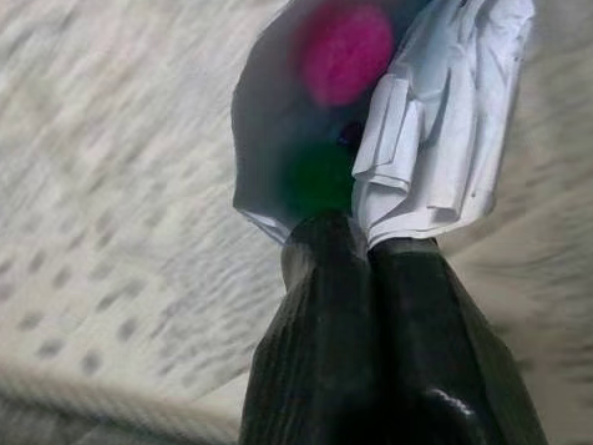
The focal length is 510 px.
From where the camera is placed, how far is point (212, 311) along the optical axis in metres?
0.198

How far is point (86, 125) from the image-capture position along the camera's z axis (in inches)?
11.69

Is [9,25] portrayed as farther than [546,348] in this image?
Yes

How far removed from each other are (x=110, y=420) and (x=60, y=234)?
96mm

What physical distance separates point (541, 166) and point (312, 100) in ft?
0.650

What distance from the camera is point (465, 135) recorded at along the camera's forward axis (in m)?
0.089

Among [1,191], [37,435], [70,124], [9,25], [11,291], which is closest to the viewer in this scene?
[37,435]

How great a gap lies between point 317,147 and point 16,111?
271mm

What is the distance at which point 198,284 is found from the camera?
0.683ft

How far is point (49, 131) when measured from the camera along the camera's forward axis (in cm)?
29.5

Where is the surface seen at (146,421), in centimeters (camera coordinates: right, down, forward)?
(-5.0, 6.6, 17.4)

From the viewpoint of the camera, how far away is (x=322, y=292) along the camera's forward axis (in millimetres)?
67

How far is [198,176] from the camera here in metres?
0.258

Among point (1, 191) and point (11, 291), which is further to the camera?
point (1, 191)

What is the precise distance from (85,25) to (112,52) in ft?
0.190

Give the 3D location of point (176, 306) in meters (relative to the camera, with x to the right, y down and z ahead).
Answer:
(-0.047, 0.033, 0.202)

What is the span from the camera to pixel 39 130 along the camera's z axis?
0.296 m

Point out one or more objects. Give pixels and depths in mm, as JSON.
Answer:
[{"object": "crumpled wrapper", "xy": [407, 92], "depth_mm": 95}]
